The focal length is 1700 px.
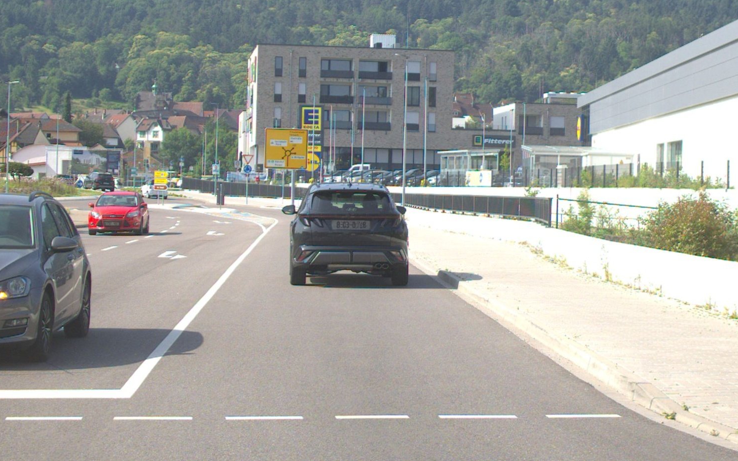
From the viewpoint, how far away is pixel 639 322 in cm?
1801

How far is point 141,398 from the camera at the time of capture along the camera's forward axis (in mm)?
12147

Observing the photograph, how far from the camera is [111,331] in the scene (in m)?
17.9

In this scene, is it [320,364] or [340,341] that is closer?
[320,364]

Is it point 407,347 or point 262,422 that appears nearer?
point 262,422

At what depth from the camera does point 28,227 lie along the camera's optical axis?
1607cm

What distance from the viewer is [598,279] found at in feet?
86.8

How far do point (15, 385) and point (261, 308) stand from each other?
8582 millimetres

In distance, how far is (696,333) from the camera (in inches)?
652

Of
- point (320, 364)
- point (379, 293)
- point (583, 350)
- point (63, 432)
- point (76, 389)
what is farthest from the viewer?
point (379, 293)

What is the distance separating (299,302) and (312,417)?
1122cm

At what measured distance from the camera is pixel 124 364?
14412mm

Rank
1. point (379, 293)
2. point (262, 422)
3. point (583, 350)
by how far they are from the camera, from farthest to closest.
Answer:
point (379, 293) > point (583, 350) > point (262, 422)

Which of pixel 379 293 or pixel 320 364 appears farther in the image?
pixel 379 293

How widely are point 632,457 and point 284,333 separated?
8.37 metres

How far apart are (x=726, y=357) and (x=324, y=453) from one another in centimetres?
558

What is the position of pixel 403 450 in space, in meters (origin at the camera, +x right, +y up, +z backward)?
(0.20, -1.26, -9.78)

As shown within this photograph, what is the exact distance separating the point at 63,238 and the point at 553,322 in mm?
5498

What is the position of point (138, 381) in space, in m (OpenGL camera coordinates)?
(-1.79, -1.17, -13.30)

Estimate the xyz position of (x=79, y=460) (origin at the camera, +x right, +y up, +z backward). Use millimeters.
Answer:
(-1614, -1272, -9527)

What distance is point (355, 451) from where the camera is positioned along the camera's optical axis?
382 inches

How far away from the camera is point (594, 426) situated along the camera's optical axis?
10.9 meters

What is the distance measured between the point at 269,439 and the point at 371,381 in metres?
3.13
